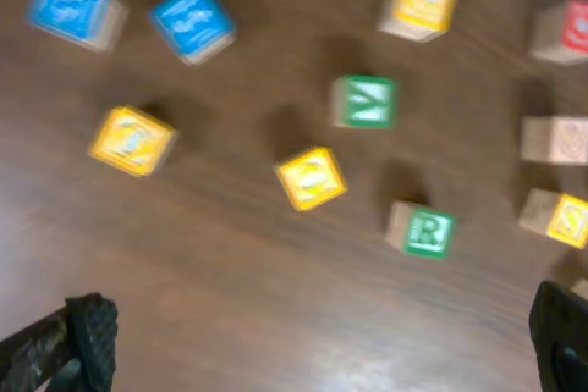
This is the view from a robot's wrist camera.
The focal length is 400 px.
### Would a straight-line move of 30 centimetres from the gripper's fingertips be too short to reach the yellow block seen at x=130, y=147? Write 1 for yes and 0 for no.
0

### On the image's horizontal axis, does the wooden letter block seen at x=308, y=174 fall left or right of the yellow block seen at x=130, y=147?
right

